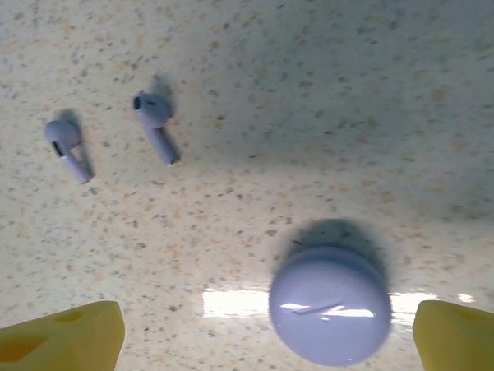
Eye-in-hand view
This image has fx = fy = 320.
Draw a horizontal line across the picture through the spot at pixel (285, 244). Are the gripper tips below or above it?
below

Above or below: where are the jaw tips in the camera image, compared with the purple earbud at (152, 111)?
below

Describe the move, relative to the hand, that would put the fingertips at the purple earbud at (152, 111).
left by 4.8 cm, then up by 4.5 cm, then forward by 6.9 cm

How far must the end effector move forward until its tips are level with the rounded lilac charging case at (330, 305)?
2.4 cm

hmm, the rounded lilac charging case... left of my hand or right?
right

